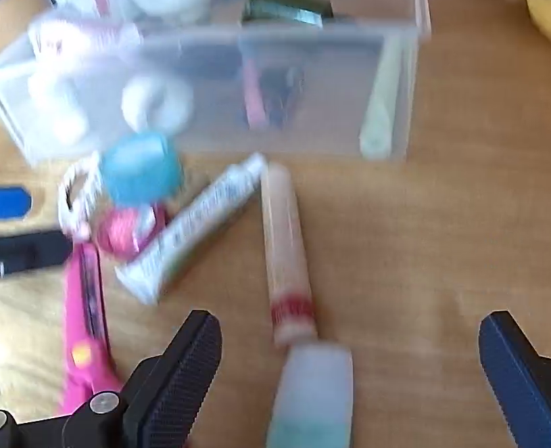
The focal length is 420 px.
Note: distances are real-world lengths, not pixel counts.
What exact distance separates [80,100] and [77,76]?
0.017 m

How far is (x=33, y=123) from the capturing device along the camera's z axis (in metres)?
0.231

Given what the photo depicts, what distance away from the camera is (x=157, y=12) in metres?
0.339

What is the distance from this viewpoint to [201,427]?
0.133 m

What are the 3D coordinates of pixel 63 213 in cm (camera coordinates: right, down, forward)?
(-12.2, -0.5, 21.7)

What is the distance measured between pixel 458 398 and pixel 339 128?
12.5cm

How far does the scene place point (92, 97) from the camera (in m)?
0.203

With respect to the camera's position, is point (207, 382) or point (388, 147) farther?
point (388, 147)

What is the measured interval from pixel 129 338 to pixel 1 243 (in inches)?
2.60

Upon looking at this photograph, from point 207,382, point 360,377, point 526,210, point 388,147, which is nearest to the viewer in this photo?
point 207,382

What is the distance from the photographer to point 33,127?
0.768ft

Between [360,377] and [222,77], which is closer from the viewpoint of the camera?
[360,377]

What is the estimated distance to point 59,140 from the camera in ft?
0.787

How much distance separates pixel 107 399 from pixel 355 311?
0.326 feet

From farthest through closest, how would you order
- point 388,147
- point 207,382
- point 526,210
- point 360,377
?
1. point 388,147
2. point 526,210
3. point 360,377
4. point 207,382

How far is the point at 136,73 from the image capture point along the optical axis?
0.184m

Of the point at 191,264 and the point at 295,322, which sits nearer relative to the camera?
the point at 295,322

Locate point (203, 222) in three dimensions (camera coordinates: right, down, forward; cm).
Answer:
(-3.1, 0.0, 17.9)

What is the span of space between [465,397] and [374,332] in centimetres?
4.0

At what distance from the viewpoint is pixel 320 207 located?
0.187m

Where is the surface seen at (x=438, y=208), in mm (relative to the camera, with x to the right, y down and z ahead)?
(71, -7, 173)

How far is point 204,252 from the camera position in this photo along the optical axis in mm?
183

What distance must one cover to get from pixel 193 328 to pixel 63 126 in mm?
187
